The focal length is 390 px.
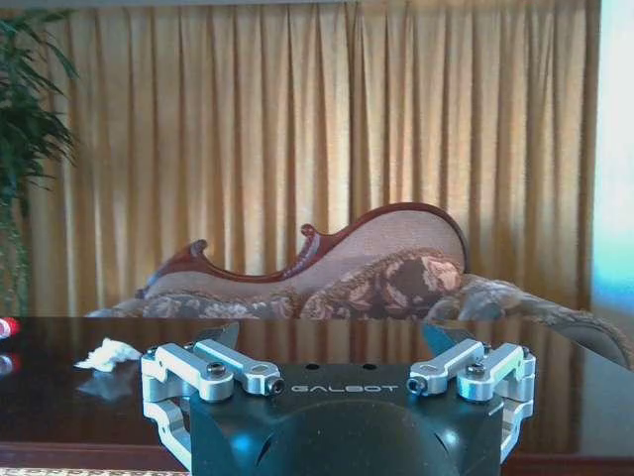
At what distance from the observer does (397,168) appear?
2527 millimetres

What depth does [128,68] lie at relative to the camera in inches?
98.60

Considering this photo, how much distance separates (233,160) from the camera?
2524mm

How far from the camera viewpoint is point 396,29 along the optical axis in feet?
8.107

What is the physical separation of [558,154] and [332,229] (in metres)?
1.538

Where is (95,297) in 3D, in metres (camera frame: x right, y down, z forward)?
(-1.461, 0.382, 2.598)

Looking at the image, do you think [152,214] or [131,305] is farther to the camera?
[152,214]

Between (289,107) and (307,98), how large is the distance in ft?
0.416

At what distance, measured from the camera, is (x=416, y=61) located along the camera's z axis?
2481 mm

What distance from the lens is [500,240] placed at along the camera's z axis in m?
2.525

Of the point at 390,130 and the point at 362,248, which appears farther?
the point at 390,130

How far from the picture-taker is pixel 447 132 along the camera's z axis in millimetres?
2504

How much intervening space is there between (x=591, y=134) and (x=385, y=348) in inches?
101.35

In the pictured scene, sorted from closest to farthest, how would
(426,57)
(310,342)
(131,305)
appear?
(310,342)
(131,305)
(426,57)

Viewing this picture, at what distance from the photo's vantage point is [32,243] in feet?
8.485

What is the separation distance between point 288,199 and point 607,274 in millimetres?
1814

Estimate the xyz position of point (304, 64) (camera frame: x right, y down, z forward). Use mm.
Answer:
(-50, -1118, 2467)

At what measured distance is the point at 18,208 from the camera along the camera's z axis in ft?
6.856

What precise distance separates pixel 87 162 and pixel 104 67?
2.040 feet

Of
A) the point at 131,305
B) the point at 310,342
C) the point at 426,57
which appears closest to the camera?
the point at 310,342

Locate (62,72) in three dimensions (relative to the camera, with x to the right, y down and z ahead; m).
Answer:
(-1.629, -1.093, 2.510)

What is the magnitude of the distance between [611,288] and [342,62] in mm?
1964

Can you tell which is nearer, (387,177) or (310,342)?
(310,342)
